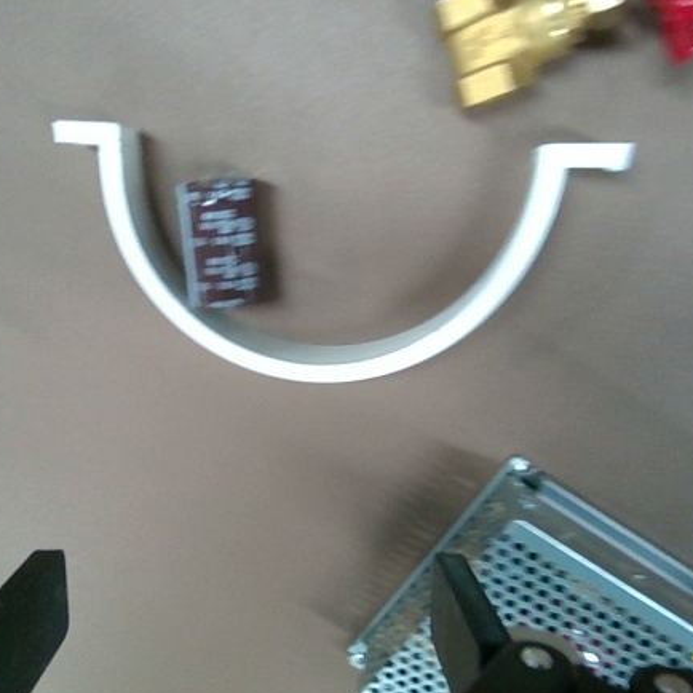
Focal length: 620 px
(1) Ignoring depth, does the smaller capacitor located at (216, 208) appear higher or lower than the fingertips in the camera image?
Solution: Higher
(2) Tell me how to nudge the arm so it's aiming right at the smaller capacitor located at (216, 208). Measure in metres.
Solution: Left: 0.015 meters, then up: 0.108 meters
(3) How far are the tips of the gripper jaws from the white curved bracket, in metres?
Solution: 0.097 meters
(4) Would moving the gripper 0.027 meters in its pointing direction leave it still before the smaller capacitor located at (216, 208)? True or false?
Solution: True
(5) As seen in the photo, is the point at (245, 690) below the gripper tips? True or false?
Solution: True
